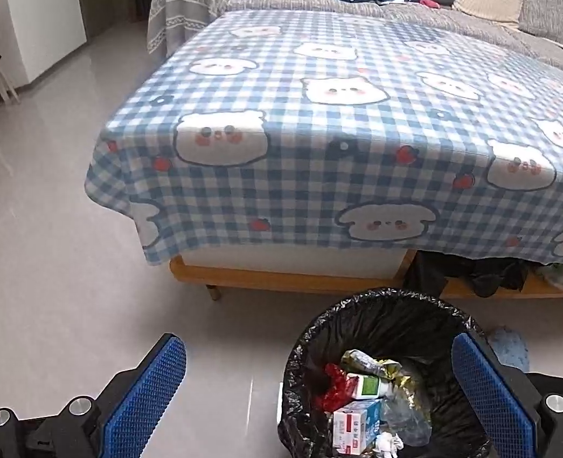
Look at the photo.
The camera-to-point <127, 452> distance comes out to 2.5 inches.
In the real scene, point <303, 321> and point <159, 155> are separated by 18.7 inches, point to point.
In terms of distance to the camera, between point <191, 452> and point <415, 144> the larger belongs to point <191, 452>.
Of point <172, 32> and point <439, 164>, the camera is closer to point <439, 164>.
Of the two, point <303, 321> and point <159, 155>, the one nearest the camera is point <159, 155>.
